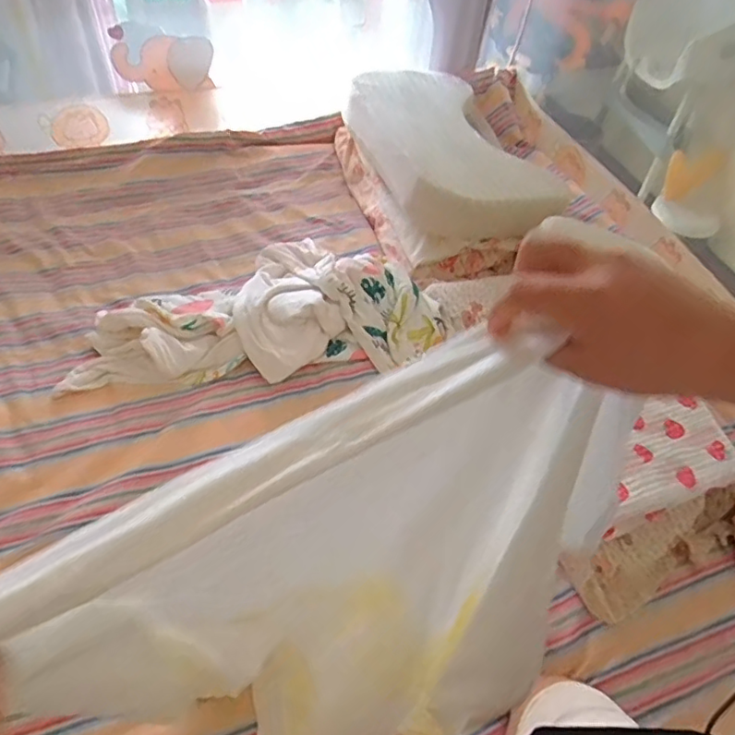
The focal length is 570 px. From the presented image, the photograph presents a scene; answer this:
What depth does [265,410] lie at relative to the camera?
3.421 ft

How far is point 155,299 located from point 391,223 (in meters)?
0.59

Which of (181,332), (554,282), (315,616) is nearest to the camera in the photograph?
(554,282)

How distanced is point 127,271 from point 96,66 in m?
1.36

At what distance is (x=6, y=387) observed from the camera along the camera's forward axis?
1.06 metres

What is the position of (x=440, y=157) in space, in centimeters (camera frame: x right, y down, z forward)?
(17.9, -51.2, 138.3)

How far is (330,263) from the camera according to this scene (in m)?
1.24

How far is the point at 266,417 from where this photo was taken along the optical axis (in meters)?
1.04

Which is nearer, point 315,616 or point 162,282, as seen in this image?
point 315,616

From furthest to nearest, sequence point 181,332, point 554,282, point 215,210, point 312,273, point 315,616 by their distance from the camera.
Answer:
1. point 215,210
2. point 312,273
3. point 181,332
4. point 315,616
5. point 554,282

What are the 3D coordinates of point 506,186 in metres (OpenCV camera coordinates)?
(0.316, -0.410, 1.290)

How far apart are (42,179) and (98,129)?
19.5cm

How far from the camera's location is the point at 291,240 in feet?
4.56

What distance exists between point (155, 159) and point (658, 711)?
1.62 meters

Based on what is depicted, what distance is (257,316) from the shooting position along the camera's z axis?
1137 mm

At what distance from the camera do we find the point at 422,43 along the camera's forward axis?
1715 millimetres

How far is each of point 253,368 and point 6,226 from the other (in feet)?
2.55

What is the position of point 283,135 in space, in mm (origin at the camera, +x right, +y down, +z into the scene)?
(-247, -679, 1662)

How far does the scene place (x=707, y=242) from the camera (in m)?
2.43

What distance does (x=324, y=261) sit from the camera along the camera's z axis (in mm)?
1254

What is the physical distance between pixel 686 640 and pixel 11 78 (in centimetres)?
262.5

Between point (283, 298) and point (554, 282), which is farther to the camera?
point (283, 298)

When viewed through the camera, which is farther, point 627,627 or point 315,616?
point 627,627
